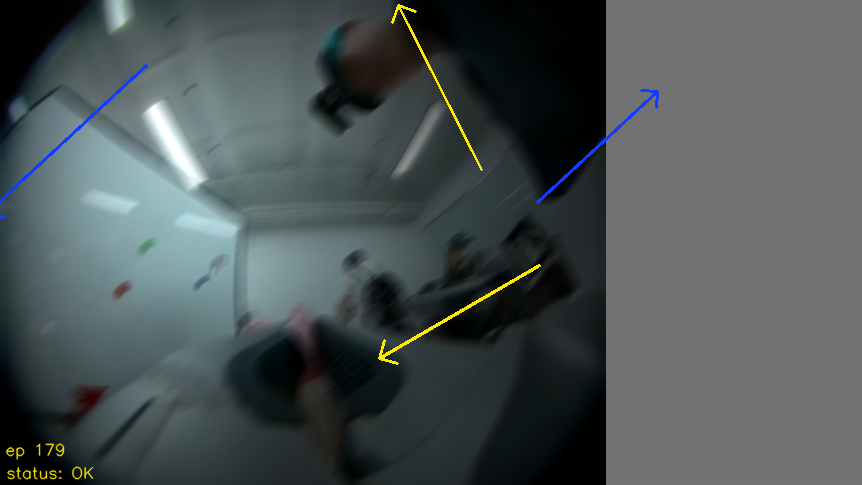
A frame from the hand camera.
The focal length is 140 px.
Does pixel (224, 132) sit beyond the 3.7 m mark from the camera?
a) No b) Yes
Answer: a) No
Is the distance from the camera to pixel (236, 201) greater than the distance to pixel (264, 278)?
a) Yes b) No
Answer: a) Yes
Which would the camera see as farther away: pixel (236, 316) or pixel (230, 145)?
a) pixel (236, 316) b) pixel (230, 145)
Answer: b) pixel (230, 145)
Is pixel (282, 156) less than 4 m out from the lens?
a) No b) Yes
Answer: b) Yes
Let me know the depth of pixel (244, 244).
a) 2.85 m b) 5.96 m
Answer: a) 2.85 m
